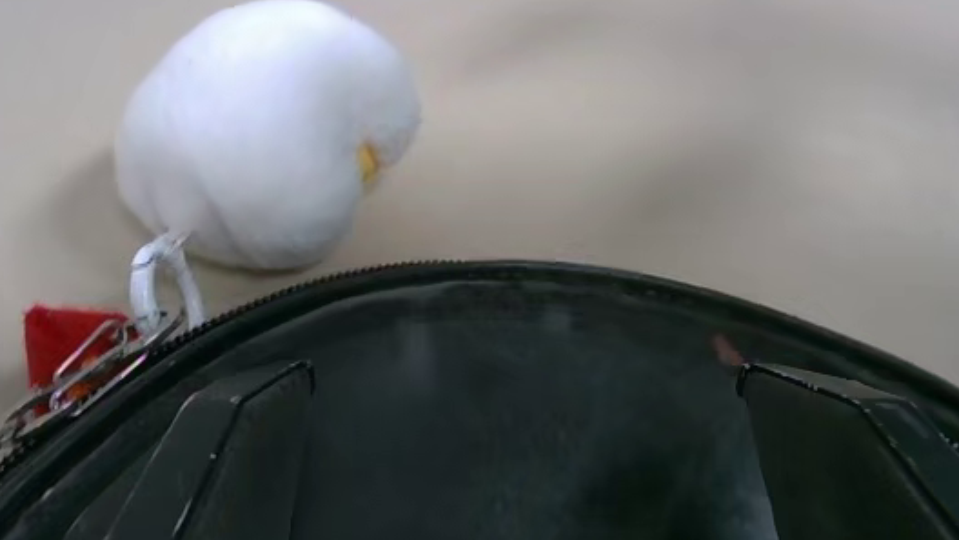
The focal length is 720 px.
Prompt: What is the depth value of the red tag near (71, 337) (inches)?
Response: 4.7 inches

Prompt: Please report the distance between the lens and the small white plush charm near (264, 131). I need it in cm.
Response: 13.6 centimetres

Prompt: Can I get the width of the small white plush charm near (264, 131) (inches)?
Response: 1.8 inches

